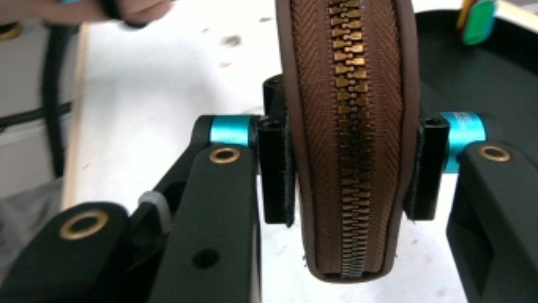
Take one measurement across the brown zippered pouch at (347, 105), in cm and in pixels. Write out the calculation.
Real span: about 3.0 cm
Endpoints: (288, 112), (419, 97)
Span in pixels = sqrt((419 - 288)^2 + (112 - 97)^2) = 132 px
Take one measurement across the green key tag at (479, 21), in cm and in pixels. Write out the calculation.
Real span: about 2.9 cm
Endpoints: (467, 17), (493, 26)
Span in pixels = sqrt((493 - 467)^2 + (26 - 17)^2) = 28 px
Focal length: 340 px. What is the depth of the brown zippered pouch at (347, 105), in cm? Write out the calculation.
Distance from the camera = focal length * real span / span in pixels = 340 * 3.0 / 132 = 7.7 cm
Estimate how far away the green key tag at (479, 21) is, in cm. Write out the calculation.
Distance from the camera = focal length * real span / span in pixels = 340 * 2.9 / 28 = 35.2 cm
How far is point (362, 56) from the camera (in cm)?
7.5
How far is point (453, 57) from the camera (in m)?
0.364
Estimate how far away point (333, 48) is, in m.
0.075
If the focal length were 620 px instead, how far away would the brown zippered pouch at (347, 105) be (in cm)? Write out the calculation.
Distance from the camera = focal length * real span / span in pixels = 620 * 3.0 / 132 = 14.1 cm
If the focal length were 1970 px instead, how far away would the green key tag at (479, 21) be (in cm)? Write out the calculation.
Distance from the camera = focal length * real span / span in pixels = 1970 * 2.9 / 28 = 204.0 cm
